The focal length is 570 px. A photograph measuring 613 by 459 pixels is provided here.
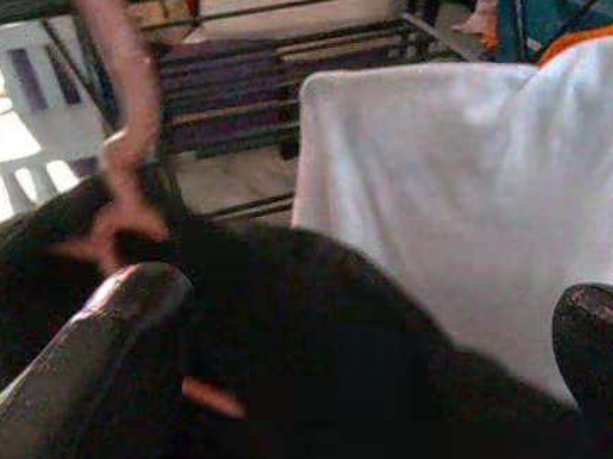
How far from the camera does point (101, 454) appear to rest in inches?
2.54

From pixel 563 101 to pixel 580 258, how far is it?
0.285ft

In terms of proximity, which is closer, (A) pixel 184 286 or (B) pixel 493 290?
(A) pixel 184 286

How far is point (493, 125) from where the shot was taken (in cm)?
28.0

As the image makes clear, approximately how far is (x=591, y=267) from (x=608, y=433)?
9.44 inches

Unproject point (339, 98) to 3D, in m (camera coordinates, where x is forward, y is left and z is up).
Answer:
(0.326, -0.019, 0.074)

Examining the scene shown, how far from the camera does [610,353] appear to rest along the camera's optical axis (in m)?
0.081

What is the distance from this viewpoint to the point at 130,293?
85mm

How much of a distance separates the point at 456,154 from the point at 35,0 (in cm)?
22.2

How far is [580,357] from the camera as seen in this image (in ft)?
0.295

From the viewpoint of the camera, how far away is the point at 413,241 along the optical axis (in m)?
0.350

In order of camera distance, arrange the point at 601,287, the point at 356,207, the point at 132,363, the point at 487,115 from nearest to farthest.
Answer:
1. the point at 132,363
2. the point at 601,287
3. the point at 487,115
4. the point at 356,207

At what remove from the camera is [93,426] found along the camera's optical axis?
6.3 centimetres

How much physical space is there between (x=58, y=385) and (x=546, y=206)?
0.273 meters

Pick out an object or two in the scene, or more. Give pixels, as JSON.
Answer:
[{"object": "pink hanger", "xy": [139, 98]}, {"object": "black garment", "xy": [353, 406]}]

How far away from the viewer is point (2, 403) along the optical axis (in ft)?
0.211

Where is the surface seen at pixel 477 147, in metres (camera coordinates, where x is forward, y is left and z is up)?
(0.291, -0.089, 0.042)

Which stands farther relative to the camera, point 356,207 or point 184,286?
point 356,207
